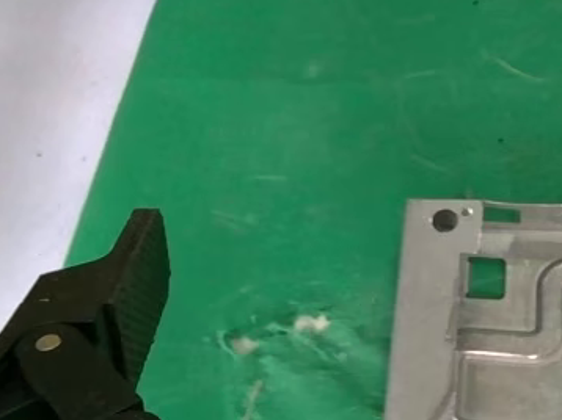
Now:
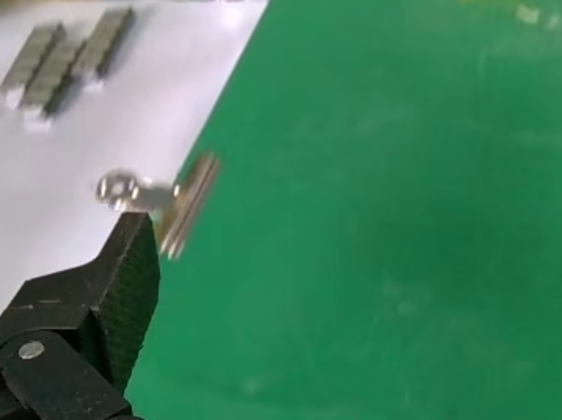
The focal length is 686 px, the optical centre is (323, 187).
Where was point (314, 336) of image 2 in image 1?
[372, 16]
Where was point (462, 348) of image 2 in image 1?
[539, 1]
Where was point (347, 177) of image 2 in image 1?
out of view
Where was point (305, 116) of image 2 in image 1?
out of view
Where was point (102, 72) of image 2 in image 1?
out of view
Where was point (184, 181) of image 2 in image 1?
out of view
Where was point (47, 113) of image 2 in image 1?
out of view
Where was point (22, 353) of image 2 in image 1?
on the gripper
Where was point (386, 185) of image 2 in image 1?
out of view
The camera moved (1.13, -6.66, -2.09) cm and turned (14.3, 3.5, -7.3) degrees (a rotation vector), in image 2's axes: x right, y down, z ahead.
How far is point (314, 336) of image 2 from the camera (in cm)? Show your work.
Same point in image 1: (372, 16)
Lens distortion: small
Corrected for the turn = (372, 16) rotated by (-14.3, -3.5, 7.3) degrees = (339, 195)
Parallax in y = 195 − 336 = -141 px
Pixels from centre = 195 − 187 = 8 px
Depth = (focal length × move down − pixels from centre × move ahead) ÷ parallax = (686 × (-6.66) − 8 × (-2.09)) ÷ (-141) = (-4568.76 − (-16.72)) ÷ (-141) = -4552.04 ÷ (-141) = 32.3 cm
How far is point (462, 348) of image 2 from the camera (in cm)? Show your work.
Same point in image 1: (539, 1)
Lens distortion: small
Corrected for the turn = (539, 1) rotated by (-14.3, -3.5, 7.3) degrees = (498, 202)
Parallax in y = 202 − 348 = -146 px
Pixels from centre = 202 − 187 = 15 px
Depth = (focal length × move down − pixels from centre × move ahead) ÷ parallax = (686 × (-6.66) − 15 × (-2.09)) ÷ (-146) = (-4568.76 − (-31.35)) ÷ (-146) = -4537.41 ÷ (-146) = 31.1 cm
